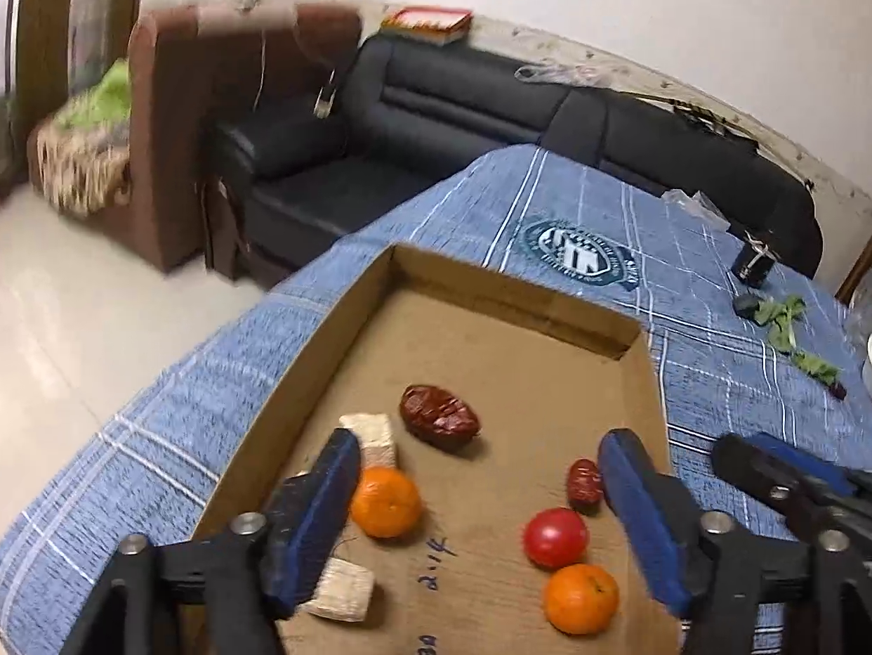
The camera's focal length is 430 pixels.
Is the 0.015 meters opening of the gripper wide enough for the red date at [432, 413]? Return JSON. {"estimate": false}
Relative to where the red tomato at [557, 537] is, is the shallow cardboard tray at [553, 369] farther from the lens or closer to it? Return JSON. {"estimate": "farther"}
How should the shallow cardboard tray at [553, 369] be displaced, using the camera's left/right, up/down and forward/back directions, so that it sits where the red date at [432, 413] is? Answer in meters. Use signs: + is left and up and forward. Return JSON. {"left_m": 0.076, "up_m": -0.013, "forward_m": -0.087}
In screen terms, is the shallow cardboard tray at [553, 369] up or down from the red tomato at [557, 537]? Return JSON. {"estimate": "up"}
